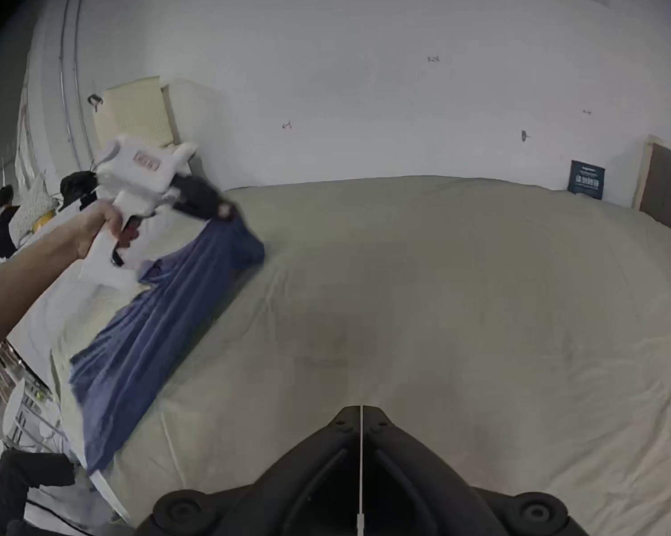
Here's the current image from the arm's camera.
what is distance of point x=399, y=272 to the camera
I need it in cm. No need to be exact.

41cm or so.

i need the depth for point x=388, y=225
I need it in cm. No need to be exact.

The camera is 55cm from point x=388, y=225.

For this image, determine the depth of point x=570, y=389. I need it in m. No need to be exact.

Roughly 0.17m.

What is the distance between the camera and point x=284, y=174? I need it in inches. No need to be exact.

Looks like 47in.

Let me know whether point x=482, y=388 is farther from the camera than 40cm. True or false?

false

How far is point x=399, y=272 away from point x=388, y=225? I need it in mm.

Roughly 179mm.

